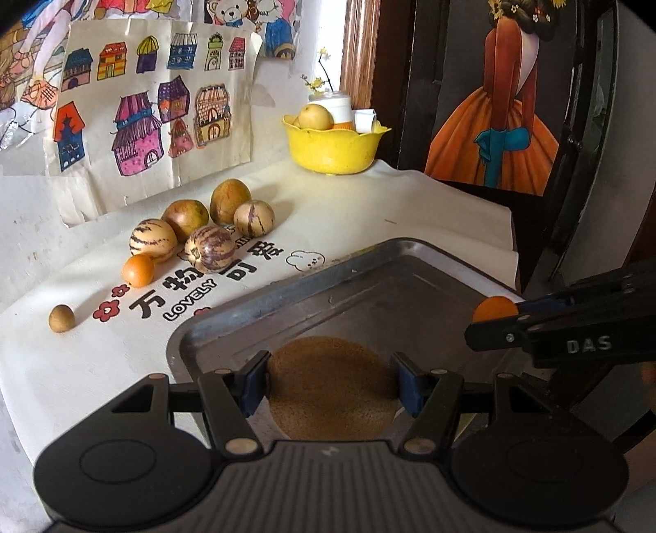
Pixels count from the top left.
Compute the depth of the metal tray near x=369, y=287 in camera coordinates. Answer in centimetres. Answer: 30 centimetres
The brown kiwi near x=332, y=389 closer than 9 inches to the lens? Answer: Yes
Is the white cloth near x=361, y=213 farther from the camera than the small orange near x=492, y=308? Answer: Yes
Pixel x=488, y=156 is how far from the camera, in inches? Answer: 34 inches
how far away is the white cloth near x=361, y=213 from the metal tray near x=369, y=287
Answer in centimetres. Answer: 17 centimetres
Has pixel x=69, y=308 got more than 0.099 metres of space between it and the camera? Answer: Yes
